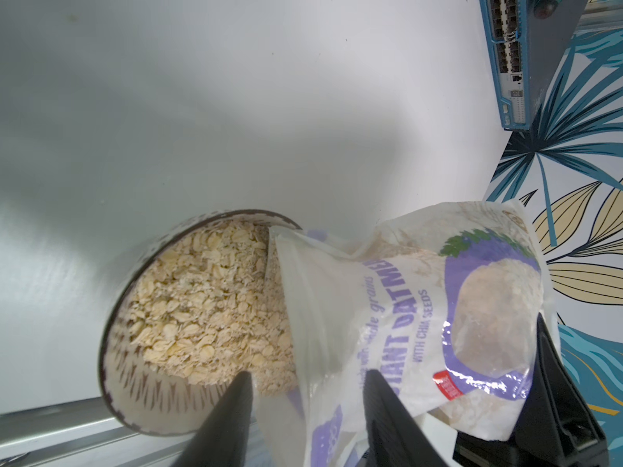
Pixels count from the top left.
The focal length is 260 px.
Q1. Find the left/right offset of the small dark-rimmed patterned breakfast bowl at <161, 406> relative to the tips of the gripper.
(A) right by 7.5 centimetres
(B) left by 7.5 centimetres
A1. B

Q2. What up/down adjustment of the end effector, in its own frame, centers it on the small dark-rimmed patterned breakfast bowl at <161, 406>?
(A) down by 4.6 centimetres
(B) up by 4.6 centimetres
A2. A

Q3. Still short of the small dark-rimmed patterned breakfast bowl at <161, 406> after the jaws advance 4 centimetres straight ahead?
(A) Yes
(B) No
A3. B

